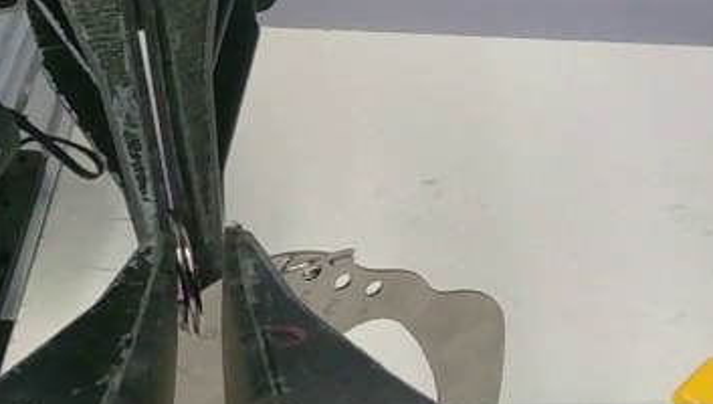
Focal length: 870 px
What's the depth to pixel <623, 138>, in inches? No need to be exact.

around 26 inches

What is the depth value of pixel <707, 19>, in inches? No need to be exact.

around 30 inches

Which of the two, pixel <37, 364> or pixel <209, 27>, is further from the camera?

pixel <209, 27>

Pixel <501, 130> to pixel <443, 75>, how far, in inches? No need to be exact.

around 3 inches

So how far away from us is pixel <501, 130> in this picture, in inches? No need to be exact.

around 26 inches

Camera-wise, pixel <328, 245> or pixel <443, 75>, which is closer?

pixel <328, 245>

